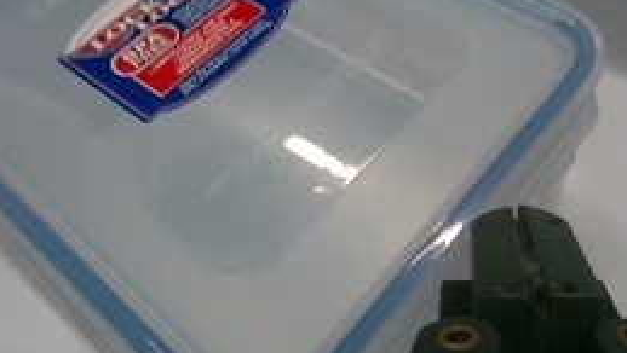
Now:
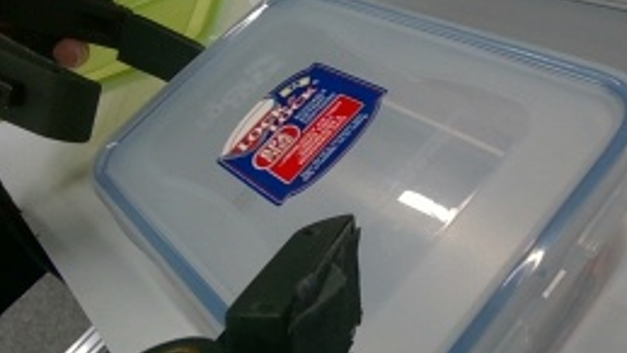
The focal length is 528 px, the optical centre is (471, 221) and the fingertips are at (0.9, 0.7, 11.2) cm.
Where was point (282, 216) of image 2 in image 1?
[151, 136]
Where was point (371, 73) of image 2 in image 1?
out of view
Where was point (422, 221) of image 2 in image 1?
[319, 173]
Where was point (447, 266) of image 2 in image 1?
[346, 233]
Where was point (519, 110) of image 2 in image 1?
[455, 38]
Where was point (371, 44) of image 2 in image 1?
out of view
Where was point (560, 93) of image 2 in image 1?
[502, 26]
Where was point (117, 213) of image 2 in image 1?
out of view
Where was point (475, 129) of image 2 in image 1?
[397, 60]
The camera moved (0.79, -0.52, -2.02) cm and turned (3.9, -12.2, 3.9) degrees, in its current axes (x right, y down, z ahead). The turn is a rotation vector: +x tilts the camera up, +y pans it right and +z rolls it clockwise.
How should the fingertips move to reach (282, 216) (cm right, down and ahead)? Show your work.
Same point in image 1: (151, 136)
Lens distortion: small
With the camera's turn undone = (151, 136) rotated by (-3.9, 12.2, -3.9) degrees = (287, 195)
Parallax in y = 195 - 216 = -21 px
Pixels from centre = 195 - 221 = -26 px
Depth = (focal length * move down - pixels from centre * move ahead) / parallax = (528 * (-0.52) - (-26) * (-2.02)) / (-21) = (-274.56 - 52.52) / (-21) = -327.08 / (-21) = 15.6 cm
Right of the camera = (x - centre x) * depth / focal length = (282 - 471) * 15.6 / 528 = -5.6 cm
Down from the camera = (y - centre y) * depth / focal length = (216 - 221) * 15.6 / 528 = -0.1 cm
From the fingertips = (right, down, depth) - fingertips = (-5.6, -0.1, 15.6) - (0.9, 0.7, 11.2) = (-6.5, -0.8, 4.4) cm
Would closing now pinch that exact spot? no
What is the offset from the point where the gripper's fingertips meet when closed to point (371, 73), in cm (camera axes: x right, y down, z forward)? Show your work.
Same point in image 1: out of view, so can't triangulate
Depth ≈ 18.0 cm
Right of the camera = (x - centre x) * depth / focal length = (371 - 471) * 18.0 / 528 = -3.4 cm
Down from the camera = (y - centre y) * depth / focal length = (73 - 221) * 18.0 / 528 = -5.0 cm
From the fingertips = (right, down, depth) - fingertips = (-3.4, -5.0, 18.0) - (0.9, 0.7, 11.2) = (-4.3, -5.7, 6.8) cm
Would closing now pinch that exact spot? no
